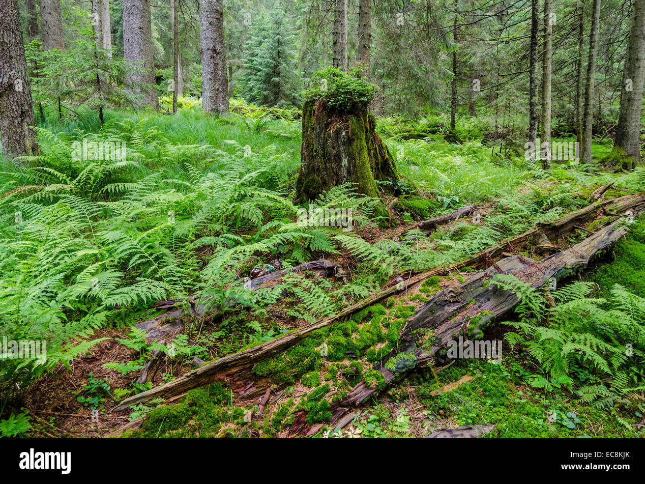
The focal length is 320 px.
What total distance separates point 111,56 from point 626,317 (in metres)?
9.06

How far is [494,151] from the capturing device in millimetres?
10813

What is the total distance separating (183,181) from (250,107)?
938 cm

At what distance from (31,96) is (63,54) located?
1.19 m

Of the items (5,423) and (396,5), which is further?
(396,5)

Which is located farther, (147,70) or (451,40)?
(451,40)

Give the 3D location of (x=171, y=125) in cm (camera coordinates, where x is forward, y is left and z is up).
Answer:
(735, 348, 268)

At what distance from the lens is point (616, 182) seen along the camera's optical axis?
573cm

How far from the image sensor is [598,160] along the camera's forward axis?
37.1ft

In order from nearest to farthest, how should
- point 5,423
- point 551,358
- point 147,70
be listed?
point 5,423
point 551,358
point 147,70

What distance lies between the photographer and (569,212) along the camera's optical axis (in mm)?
4450

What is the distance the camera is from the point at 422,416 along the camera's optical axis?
2.07 metres

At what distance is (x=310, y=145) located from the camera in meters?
4.52

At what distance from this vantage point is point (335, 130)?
4.32 m

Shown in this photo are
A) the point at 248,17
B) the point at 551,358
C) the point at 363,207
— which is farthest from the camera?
the point at 248,17

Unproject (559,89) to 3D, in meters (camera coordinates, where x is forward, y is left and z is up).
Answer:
(13.92, -10.44, 6.70)

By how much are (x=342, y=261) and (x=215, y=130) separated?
5445mm

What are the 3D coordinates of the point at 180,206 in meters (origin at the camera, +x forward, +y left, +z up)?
(3.98, 1.78, 0.45)

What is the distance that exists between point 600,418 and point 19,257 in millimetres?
5099

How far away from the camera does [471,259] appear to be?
3265 millimetres

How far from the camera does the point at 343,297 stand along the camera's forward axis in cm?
292

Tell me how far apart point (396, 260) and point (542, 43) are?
951 cm

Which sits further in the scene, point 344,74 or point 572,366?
point 344,74
